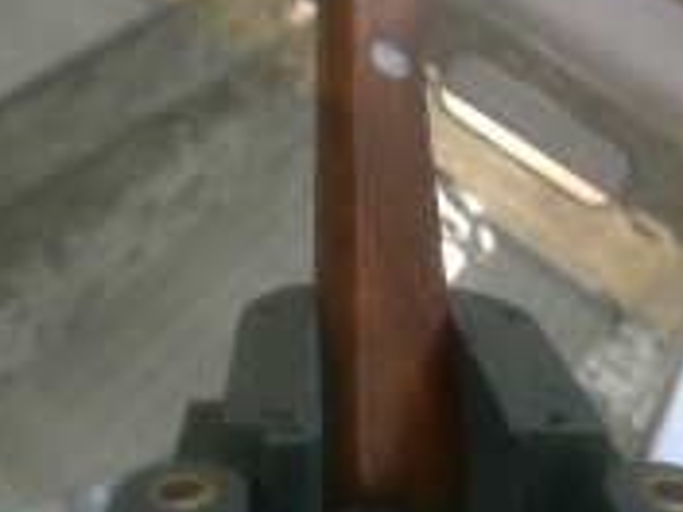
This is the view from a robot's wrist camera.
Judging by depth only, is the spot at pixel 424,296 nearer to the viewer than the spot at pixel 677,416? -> Yes
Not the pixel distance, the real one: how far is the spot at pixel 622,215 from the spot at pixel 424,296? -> 27.4cm
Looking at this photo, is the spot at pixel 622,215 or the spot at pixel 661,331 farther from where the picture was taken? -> The spot at pixel 622,215
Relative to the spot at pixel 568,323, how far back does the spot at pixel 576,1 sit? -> 155.2cm
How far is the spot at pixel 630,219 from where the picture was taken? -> 33.4cm
